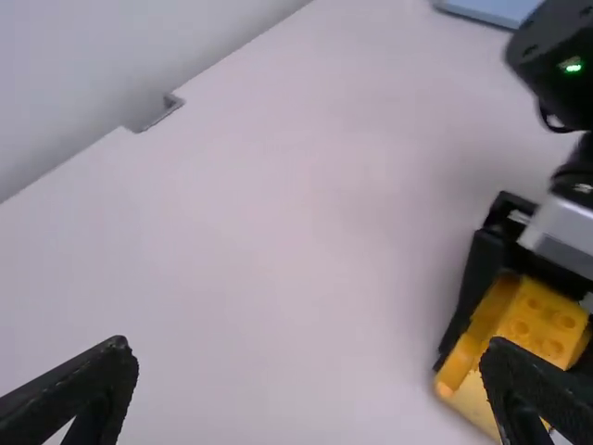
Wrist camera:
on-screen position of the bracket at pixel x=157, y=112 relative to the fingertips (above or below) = above
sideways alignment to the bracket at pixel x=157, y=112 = 0.17 m left
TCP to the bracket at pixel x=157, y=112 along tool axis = 0.35 m
